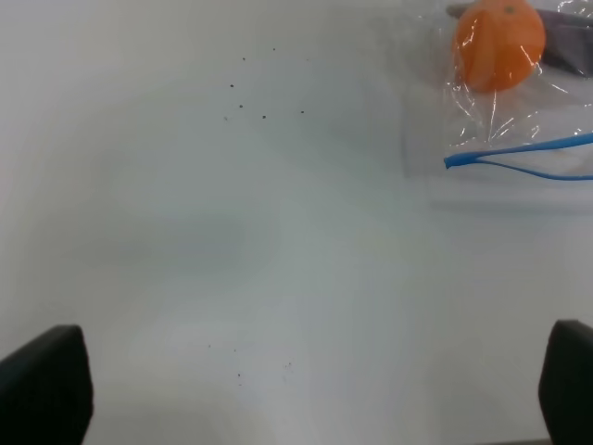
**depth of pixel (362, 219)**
42.2 cm

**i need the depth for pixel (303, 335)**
37.4 cm

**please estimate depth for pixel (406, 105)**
48.2 cm

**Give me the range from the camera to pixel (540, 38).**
46.0 cm

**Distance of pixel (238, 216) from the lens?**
42.3 cm

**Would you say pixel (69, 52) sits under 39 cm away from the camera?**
no

